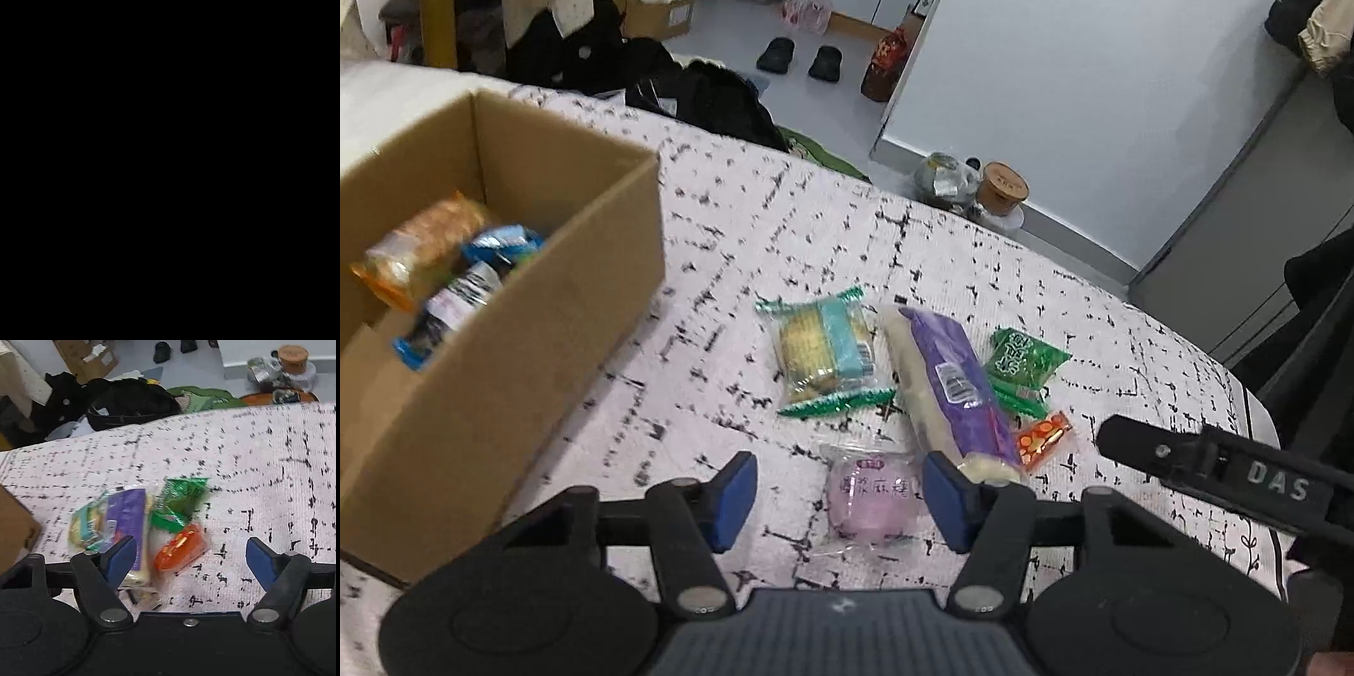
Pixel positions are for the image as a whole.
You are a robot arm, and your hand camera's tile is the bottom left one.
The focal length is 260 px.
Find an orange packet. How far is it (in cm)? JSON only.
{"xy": [180, 551], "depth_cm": 20.8}
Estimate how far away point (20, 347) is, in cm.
123.1
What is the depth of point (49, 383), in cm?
124.5
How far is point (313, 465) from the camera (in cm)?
22.6
